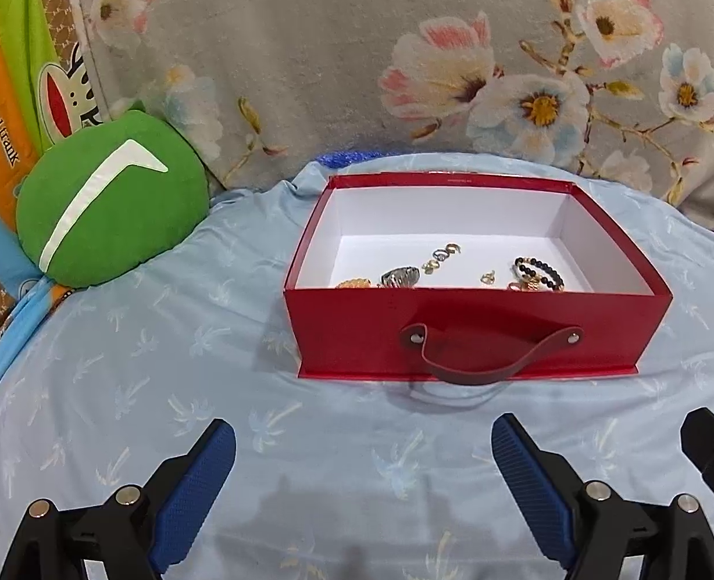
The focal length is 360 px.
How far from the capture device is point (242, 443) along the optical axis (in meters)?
0.251

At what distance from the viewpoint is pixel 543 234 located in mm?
453

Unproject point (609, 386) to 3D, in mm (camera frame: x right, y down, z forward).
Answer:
(226, 81, 254)

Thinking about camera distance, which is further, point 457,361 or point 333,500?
point 457,361

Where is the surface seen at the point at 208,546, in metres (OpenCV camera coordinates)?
(-0.102, 0.170, 0.181)

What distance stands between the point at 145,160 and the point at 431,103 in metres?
0.473

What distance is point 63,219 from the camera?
414mm

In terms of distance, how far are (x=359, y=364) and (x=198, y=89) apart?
517 mm

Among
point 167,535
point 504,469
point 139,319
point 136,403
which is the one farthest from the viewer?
point 139,319

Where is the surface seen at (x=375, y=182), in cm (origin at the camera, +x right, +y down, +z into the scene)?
(2.4, -13.6, 44.0)

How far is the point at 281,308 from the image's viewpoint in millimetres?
380

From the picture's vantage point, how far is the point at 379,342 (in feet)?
0.890

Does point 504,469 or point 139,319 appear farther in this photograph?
point 139,319

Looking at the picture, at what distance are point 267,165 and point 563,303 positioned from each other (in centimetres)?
53.4

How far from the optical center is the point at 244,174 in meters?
0.612

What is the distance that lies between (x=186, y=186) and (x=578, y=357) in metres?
0.609

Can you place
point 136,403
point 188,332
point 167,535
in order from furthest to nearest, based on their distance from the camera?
point 188,332 → point 136,403 → point 167,535

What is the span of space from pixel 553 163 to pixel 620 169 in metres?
0.145

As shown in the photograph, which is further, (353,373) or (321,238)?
(321,238)

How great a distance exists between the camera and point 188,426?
0.264m

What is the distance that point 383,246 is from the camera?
1.510 ft

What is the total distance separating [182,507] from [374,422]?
206 mm

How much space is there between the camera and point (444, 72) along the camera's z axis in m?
0.459
